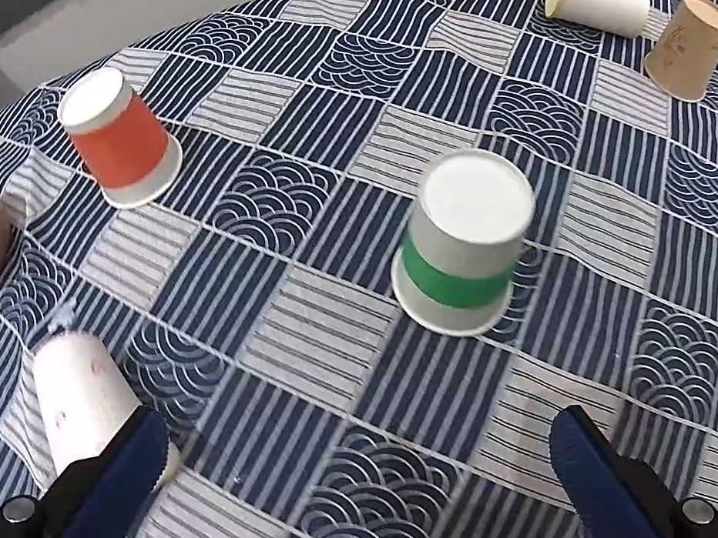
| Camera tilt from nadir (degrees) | 24 |
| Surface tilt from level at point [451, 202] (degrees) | 1 |
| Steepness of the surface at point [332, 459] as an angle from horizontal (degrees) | 0 |
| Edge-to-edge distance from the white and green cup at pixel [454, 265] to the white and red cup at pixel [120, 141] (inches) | 7.0 |
